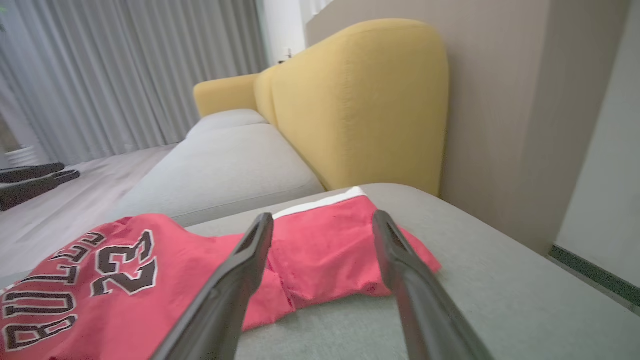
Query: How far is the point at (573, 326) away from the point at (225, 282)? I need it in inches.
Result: 11.3 inches
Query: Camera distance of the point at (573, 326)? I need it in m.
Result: 0.198 meters
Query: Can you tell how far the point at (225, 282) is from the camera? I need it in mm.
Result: 73 millimeters
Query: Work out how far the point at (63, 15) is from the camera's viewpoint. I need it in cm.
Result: 240.7 centimeters
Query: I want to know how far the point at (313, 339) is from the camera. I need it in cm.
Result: 20.7 centimeters
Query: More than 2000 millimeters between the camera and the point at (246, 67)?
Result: yep
